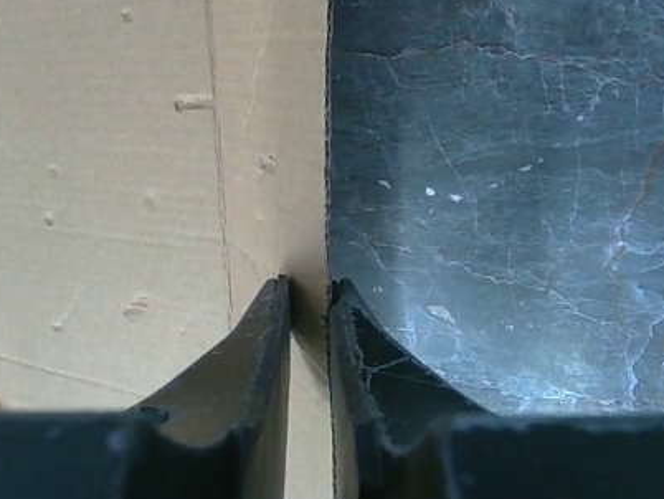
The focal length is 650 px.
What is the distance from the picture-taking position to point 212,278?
180 millimetres

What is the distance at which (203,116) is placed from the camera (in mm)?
165

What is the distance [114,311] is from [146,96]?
69mm

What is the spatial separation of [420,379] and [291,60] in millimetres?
89

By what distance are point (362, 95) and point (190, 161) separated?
0.164 feet

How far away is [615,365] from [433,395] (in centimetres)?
13.9

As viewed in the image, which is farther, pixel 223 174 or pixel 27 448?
pixel 223 174

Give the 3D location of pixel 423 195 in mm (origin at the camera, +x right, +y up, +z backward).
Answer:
(27, 16, -189)

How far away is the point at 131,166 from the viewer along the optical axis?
180 mm

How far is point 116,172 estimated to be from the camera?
183 mm

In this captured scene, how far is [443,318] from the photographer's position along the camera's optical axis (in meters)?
0.215

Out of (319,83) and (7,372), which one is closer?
(319,83)

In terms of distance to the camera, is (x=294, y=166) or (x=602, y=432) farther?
(x=294, y=166)

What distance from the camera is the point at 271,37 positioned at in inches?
5.91

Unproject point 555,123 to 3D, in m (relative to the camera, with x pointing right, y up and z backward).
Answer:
(0.056, 0.032, -0.160)

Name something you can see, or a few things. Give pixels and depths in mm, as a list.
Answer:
- cardboard (5, 71): 188 mm

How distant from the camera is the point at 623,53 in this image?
14.4 centimetres

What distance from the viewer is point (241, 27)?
15.3 cm
